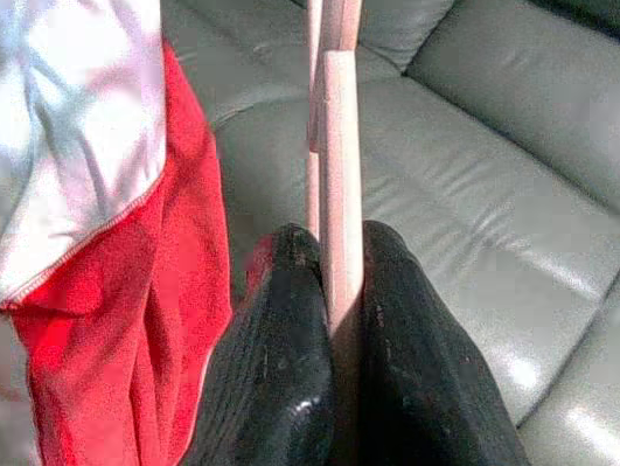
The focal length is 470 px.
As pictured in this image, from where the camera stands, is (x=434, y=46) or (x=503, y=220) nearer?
(x=503, y=220)

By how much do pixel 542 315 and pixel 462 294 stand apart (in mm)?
107

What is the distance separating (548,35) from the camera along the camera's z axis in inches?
33.91

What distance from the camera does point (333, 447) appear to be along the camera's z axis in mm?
67

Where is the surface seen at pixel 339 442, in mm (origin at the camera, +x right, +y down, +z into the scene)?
(4, 29, 68)

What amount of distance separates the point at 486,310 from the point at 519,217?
22.0 centimetres

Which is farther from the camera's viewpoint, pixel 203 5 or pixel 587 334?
pixel 203 5

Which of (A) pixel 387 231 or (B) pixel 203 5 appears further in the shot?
(B) pixel 203 5

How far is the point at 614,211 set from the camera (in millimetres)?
851

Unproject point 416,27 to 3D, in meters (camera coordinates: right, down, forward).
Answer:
(0.221, -0.428, 0.966)

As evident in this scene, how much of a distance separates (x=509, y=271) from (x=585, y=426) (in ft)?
0.643

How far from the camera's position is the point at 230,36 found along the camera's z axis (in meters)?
0.850

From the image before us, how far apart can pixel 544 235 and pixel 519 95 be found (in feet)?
0.971

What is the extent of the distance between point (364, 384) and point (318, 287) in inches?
0.59

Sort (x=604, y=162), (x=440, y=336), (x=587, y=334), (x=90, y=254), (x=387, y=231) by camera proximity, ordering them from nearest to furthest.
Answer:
(x=440, y=336), (x=387, y=231), (x=90, y=254), (x=587, y=334), (x=604, y=162)

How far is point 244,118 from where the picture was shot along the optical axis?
693 mm

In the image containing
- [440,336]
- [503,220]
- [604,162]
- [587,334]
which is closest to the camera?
[440,336]

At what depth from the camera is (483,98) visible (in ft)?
2.927

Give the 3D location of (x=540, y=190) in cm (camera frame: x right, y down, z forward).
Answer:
(38.9, -7.1, 80.7)

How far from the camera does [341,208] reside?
0.237ft

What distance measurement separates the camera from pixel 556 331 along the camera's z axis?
1.928 ft

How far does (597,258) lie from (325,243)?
0.789 meters

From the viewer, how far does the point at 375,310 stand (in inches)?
2.59
